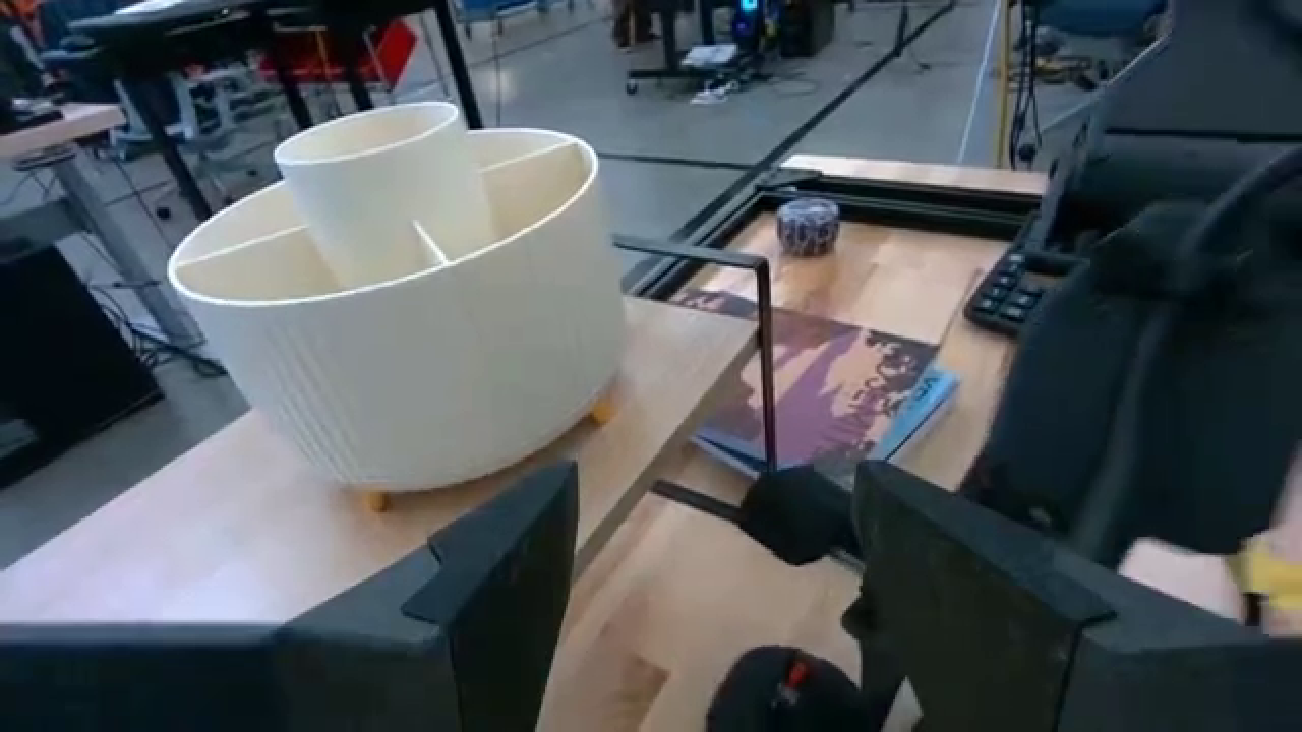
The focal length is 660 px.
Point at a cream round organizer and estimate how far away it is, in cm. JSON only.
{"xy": [407, 285], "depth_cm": 18.1}
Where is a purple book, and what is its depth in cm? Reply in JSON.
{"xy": [855, 397], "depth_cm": 43.4}
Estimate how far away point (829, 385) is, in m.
0.448
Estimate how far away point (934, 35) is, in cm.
442.5
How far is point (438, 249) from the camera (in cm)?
22.3
